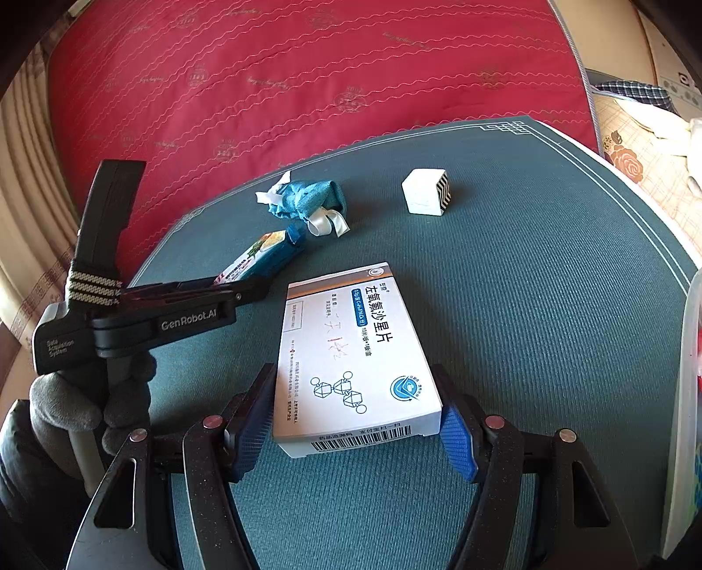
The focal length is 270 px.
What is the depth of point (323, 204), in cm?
21.7
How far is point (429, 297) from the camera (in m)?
0.159
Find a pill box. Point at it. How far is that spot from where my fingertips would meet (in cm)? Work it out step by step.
Where the fingertips would meet: at (353, 372), depth ≈ 12.9 cm
Pill box: at (356, 350), depth ≈ 11.2 cm
Ahead = object depth − fingertip depth = 11.2 − 12.9 = -1.7 cm
Right of the fingertips ≈ 0.1 cm
Down from the fingertips ≈ -1.4 cm
Distance = √(ahead² + right² + down²) = √((-1.7)² + 0.1² + (-1.4)²) = 2.2 cm
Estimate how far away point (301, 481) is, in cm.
10.8
